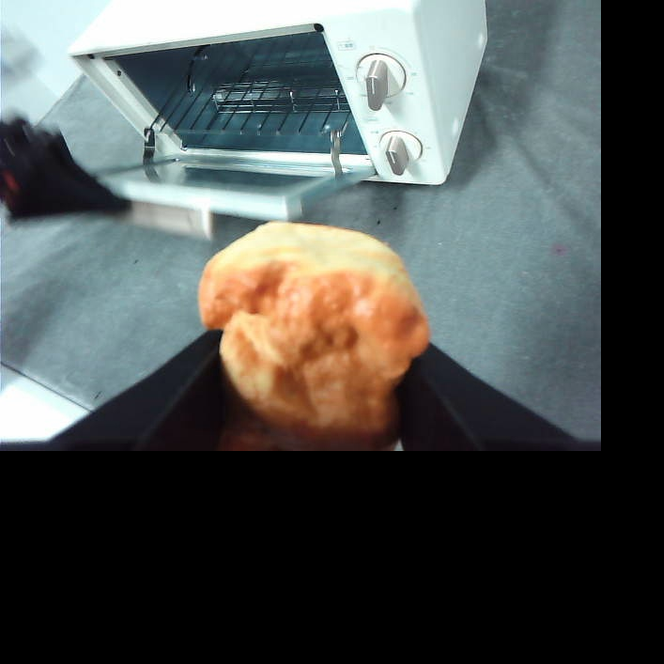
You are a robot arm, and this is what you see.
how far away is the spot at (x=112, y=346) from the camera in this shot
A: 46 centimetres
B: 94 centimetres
A: 46 centimetres
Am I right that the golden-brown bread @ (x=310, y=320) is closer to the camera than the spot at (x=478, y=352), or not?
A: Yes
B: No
A: Yes
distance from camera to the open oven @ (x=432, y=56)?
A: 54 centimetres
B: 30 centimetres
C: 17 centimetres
B: 30 centimetres
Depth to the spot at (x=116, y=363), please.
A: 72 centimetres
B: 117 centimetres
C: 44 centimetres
C: 44 centimetres
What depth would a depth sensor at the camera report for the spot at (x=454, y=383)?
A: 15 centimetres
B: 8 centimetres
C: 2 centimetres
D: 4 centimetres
B: 8 centimetres
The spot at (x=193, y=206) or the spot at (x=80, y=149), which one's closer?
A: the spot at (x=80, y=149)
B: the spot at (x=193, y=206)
B: the spot at (x=193, y=206)
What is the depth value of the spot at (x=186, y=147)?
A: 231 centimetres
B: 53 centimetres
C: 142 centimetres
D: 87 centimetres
B: 53 centimetres
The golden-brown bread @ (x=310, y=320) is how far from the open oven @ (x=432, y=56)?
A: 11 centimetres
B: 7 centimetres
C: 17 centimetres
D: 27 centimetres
D: 27 centimetres
